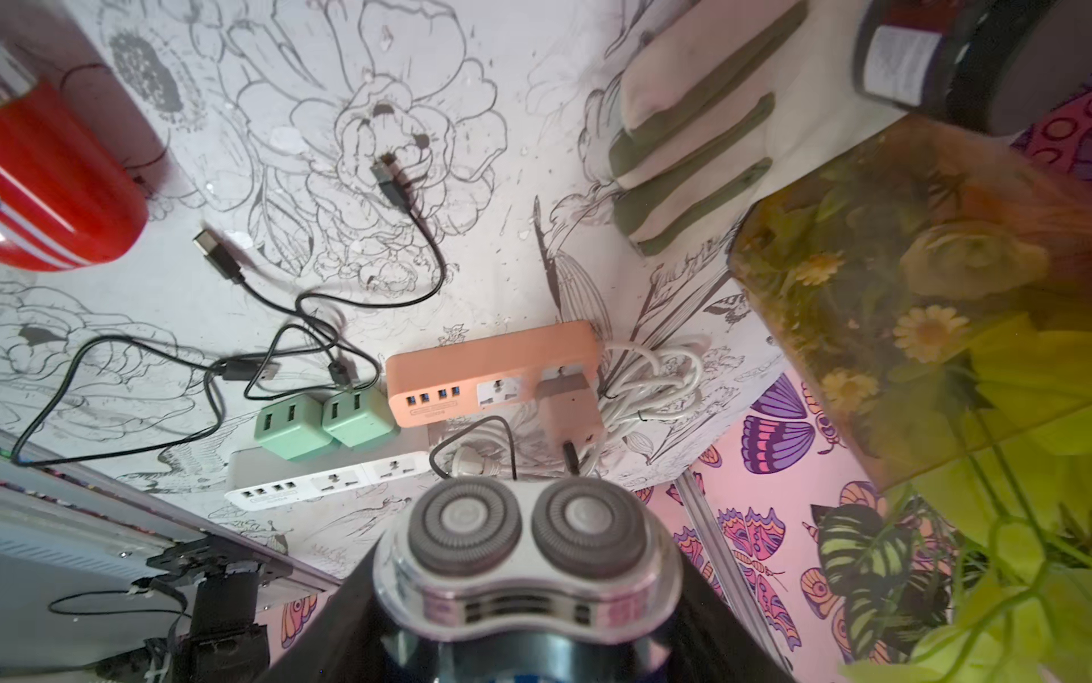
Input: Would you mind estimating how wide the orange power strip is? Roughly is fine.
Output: About 0.05 metres.
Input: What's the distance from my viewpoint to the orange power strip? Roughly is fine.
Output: About 0.27 metres.
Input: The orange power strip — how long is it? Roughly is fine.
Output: About 0.15 metres.
